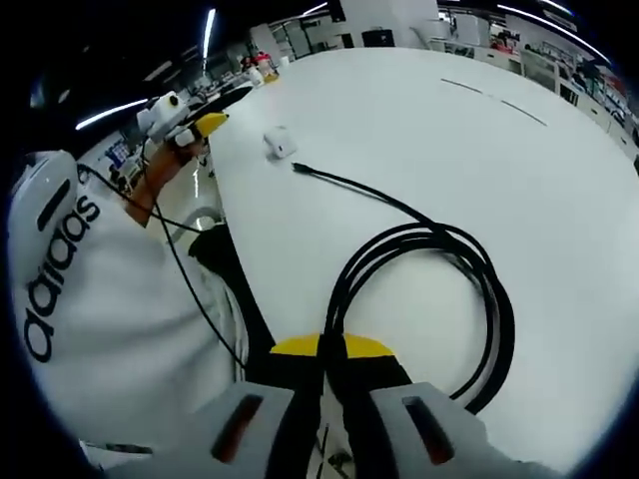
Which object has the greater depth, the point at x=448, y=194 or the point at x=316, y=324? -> The point at x=448, y=194 is deeper.
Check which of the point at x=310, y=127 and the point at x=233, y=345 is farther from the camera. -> My answer is the point at x=310, y=127.
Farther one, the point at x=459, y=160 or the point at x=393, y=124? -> The point at x=393, y=124 is the farther one.
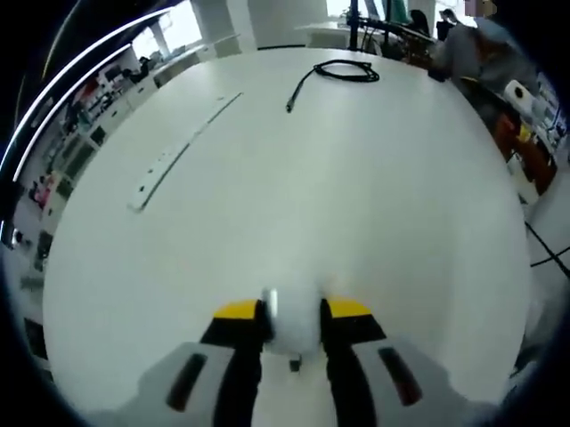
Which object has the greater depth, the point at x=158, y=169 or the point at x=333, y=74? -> The point at x=333, y=74 is deeper.
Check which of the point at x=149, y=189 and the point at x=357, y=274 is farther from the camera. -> My answer is the point at x=149, y=189.
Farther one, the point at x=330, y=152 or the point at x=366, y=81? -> The point at x=366, y=81 is the farther one.
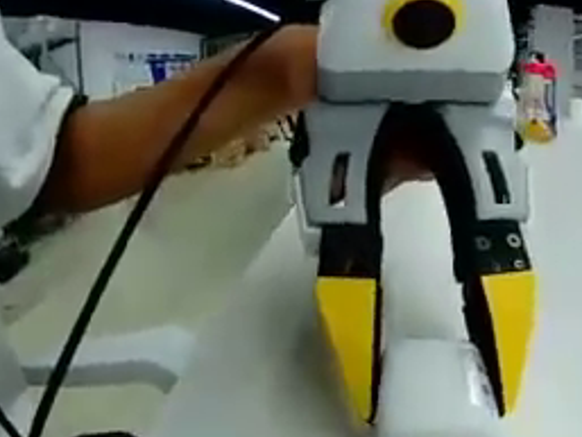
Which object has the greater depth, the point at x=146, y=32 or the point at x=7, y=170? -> The point at x=146, y=32 is deeper.
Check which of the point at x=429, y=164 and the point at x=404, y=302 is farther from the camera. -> My answer is the point at x=404, y=302.
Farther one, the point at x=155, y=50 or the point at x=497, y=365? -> The point at x=155, y=50 is the farther one.
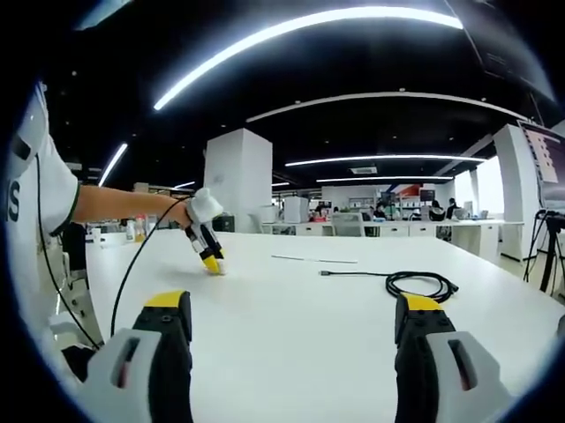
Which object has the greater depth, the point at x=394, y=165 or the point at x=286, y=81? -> The point at x=394, y=165 is deeper.
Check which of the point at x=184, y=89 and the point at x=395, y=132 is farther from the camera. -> My answer is the point at x=395, y=132.
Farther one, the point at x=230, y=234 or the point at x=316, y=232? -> The point at x=316, y=232 is the farther one.
